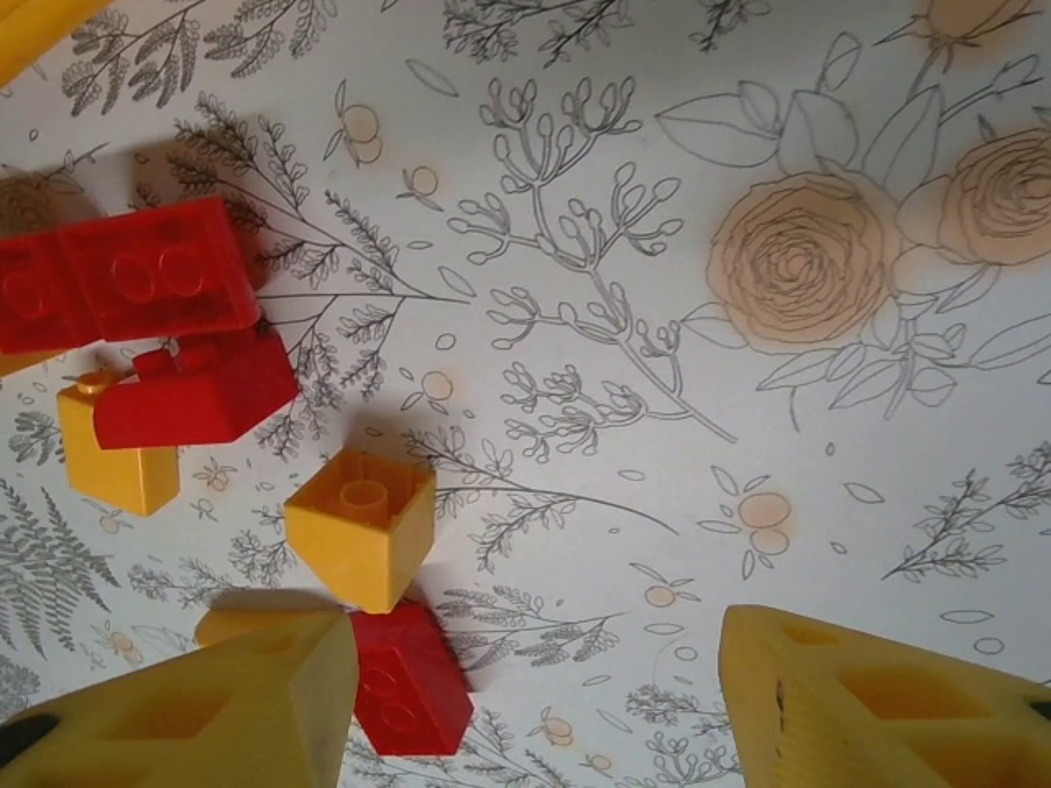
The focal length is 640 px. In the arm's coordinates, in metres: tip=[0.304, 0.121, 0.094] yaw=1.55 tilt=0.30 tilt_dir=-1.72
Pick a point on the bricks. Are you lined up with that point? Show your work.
Bricks: pixel (362, 526)
Going straight down, the gripper lands at: (625, 408)
Error right in the picture: about -0.063 m
Error up in the picture: about -0.026 m
Picture right, in the arm's axes = (cos(yaw), sin(yaw)) = (cos(1.55), sin(1.55)) = (0.021, 1.000)
Picture up, in the arm's axes = (-sin(yaw), cos(yaw)) = (-1.000, 0.021)
Move = error right * picture right + error up * picture up = -0.063 * (0.021, 1.000) + (-0.026) * (-1.000, 0.021) = (0.025, -0.064) m
New position = tip + move = (0.304, 0.121) + (0.025, -0.064) = (0.329, 0.057) m
Distance to move = sqrt(0.025^2 + (-0.064)^2) = 0.069 m
Lined up (within 0.02 m)? 0.069 >= 0.02, so no
